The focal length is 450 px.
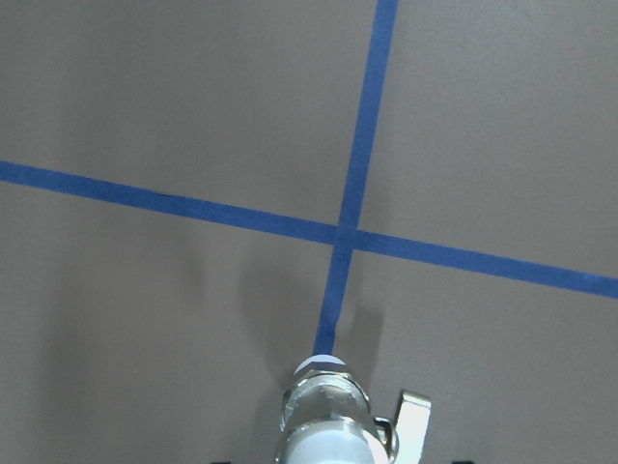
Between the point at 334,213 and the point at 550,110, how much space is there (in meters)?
0.118

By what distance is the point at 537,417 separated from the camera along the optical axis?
234mm

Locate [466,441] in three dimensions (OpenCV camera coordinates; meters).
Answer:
(0.083, 0.109, 0.236)

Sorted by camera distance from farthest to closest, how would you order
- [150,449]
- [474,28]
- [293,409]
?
1. [150,449]
2. [474,28]
3. [293,409]

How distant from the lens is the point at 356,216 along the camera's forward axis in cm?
22.7

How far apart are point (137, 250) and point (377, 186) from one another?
12.7 centimetres

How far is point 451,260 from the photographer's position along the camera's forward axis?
228mm

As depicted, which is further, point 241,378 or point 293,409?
point 241,378

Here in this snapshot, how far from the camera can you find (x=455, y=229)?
0.227 meters

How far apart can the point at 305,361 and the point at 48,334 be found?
13.5 centimetres

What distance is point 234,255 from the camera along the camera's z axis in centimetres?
23.0

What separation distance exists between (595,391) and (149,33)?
292 millimetres

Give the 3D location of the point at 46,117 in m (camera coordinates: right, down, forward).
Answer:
(-0.132, -0.059, 0.225)

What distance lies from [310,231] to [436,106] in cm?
8.8

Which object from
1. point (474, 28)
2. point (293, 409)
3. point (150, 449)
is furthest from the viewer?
point (150, 449)

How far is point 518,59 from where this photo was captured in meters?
0.219

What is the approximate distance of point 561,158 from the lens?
0.223m

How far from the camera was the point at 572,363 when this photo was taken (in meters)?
0.231

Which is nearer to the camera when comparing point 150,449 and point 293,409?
point 293,409

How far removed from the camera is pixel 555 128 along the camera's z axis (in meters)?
0.222

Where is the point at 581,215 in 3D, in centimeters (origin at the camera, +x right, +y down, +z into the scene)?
(13.7, -0.9, 22.5)

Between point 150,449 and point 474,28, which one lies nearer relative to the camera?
point 474,28

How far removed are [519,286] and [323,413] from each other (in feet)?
0.409
